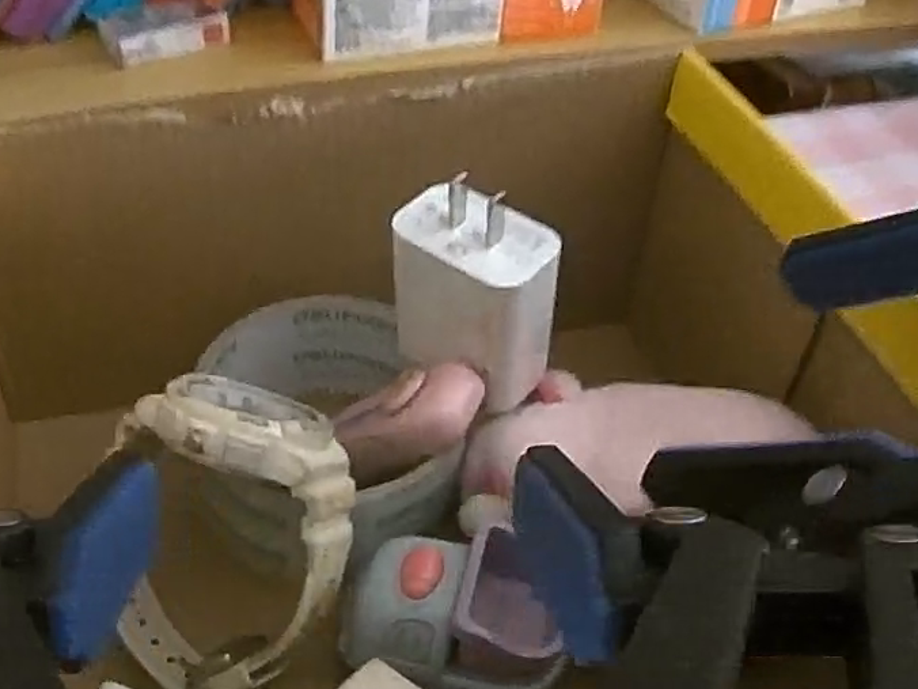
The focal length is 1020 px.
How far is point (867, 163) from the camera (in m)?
0.480
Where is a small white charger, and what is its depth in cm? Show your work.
Location: (474, 265)
Endpoints: (395, 294), (554, 294)
Size in the image = 554 − 395 = 159 px
Physical size ≈ 4.4 cm
Distance = focal length × physical size / size in the image = 1020 × 4.4 / 159 = 28.2 cm
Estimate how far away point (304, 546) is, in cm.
26.5
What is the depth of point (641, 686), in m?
0.070
